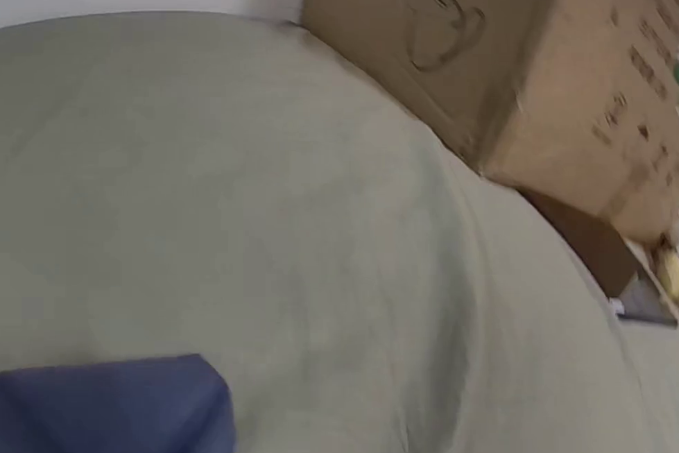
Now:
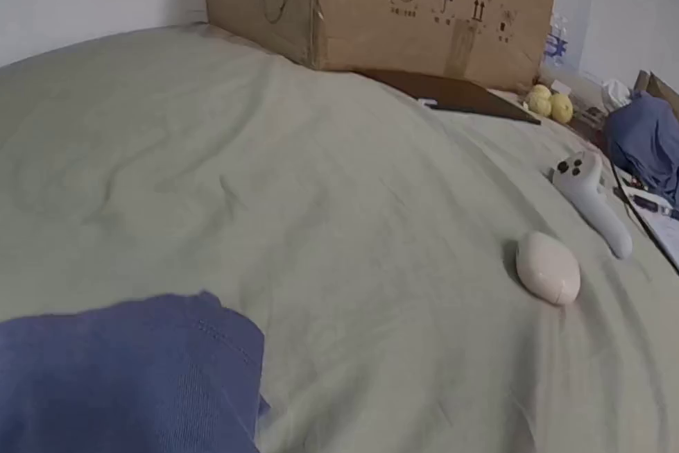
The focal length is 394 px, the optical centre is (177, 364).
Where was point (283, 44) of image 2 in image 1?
[432, 109]
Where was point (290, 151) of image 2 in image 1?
out of view
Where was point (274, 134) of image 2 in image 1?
[493, 411]
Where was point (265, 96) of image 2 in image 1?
[455, 251]
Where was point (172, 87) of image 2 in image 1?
[292, 162]
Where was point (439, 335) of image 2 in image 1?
out of view
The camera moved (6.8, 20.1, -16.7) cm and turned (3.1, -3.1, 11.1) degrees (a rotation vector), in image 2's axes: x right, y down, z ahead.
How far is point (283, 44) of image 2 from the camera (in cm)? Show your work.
In image 1: (432, 109)
Lens distortion: too large to triangulate
Depth by eye ≈ 47.9 cm
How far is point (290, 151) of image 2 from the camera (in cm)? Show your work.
In image 1: out of view, so can't triangulate
Depth by eye ≈ 28.0 cm
